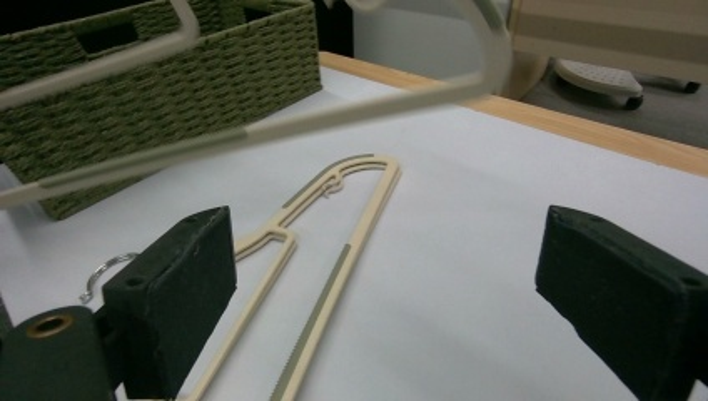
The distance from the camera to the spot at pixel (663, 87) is 66.7 in.
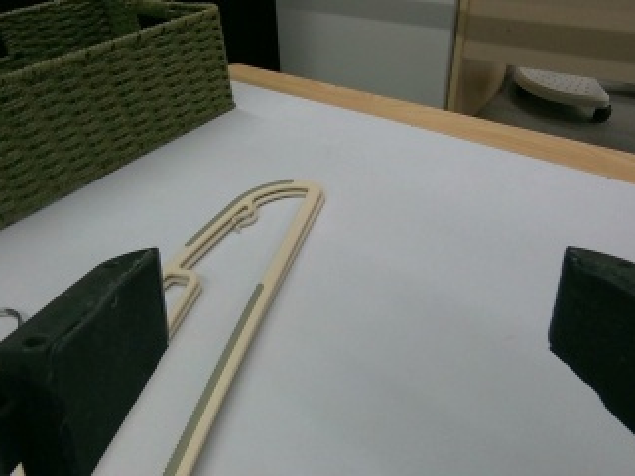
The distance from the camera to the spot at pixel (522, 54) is 51.8 in.
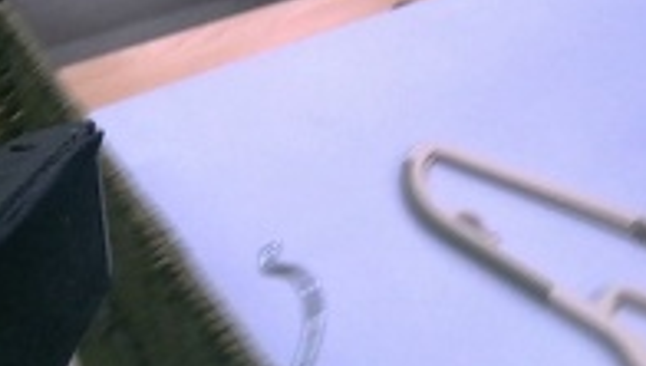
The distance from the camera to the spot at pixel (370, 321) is 13.9 in.
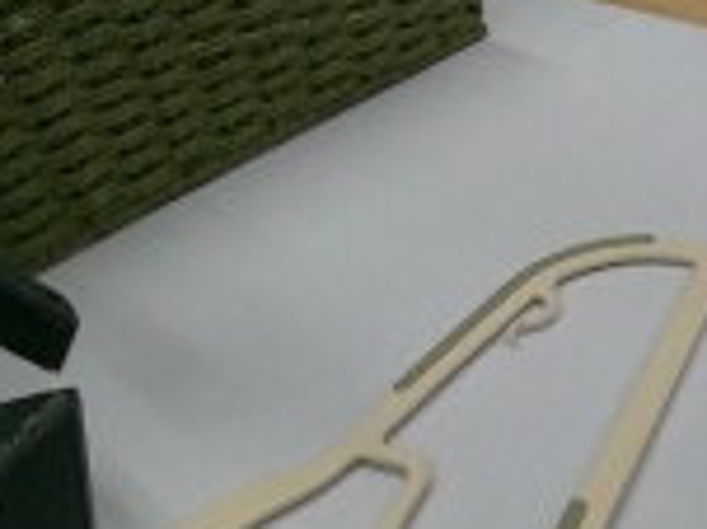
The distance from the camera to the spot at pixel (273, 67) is 18.6 in.
